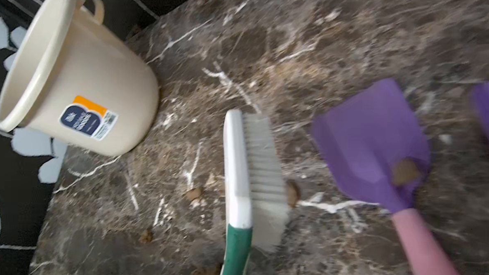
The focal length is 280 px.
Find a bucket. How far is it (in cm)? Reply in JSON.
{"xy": [79, 90], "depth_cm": 37.0}
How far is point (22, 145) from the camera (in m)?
0.690
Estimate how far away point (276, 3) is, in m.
0.371
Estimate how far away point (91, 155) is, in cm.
59.9
